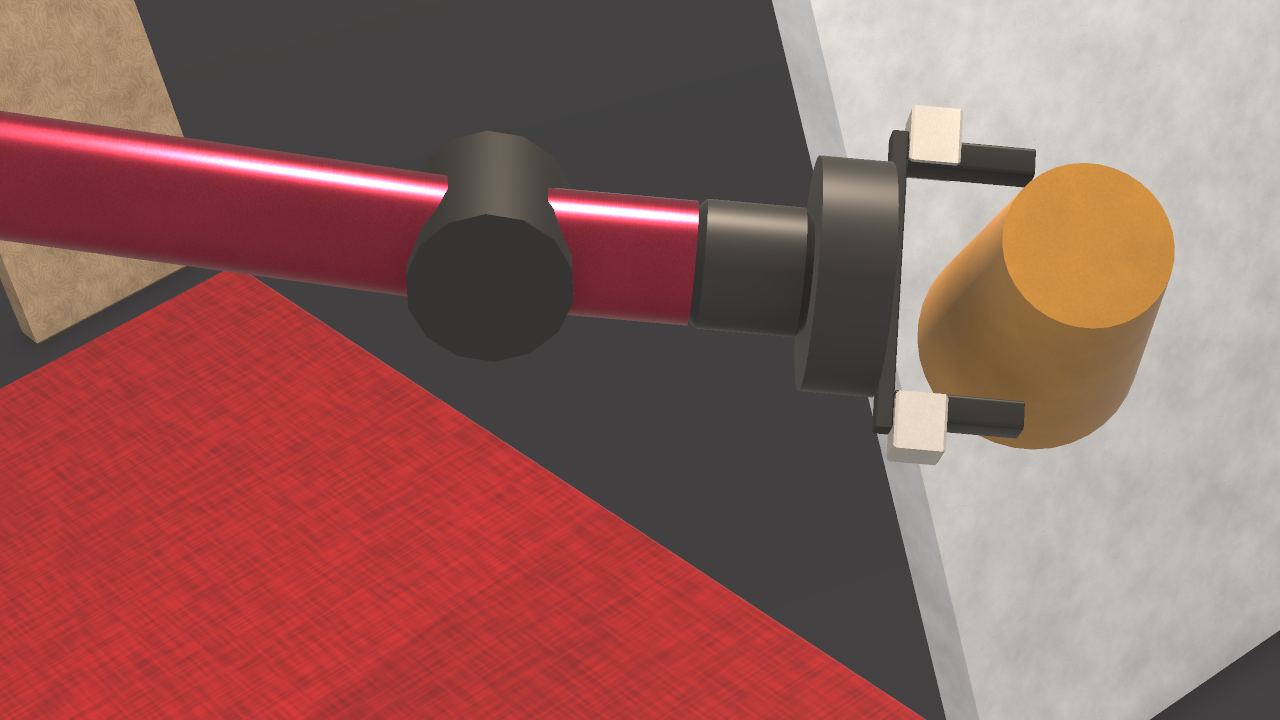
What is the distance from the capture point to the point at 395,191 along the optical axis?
100.6 cm

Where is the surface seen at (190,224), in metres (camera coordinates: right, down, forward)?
(-0.150, -0.045, 0.993)

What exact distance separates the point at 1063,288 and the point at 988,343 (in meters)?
0.050

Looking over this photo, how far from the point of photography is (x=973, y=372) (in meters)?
1.041

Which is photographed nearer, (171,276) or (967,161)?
(967,161)

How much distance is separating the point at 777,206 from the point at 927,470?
57.77 inches

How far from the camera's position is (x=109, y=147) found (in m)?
0.991

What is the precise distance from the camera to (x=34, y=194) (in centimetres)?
98.4

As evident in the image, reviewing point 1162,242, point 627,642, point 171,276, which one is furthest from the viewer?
point 171,276

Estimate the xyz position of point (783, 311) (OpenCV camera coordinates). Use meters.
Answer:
(0.049, -0.016, 1.014)

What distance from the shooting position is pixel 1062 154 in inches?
96.20

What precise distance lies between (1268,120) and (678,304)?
1.648 m

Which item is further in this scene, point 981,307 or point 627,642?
point 627,642

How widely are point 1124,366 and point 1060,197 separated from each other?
74 mm

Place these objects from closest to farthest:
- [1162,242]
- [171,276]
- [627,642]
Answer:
[1162,242] → [627,642] → [171,276]

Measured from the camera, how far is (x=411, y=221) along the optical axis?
3.292 feet

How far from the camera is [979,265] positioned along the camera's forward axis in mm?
1006

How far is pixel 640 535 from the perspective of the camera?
1.585m

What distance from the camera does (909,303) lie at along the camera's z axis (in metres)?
2.402

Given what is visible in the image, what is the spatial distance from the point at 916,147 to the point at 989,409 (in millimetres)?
96

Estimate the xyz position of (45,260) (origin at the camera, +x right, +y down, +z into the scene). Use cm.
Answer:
(-77.0, -12.9, 386.3)

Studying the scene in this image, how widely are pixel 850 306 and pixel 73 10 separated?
2920mm
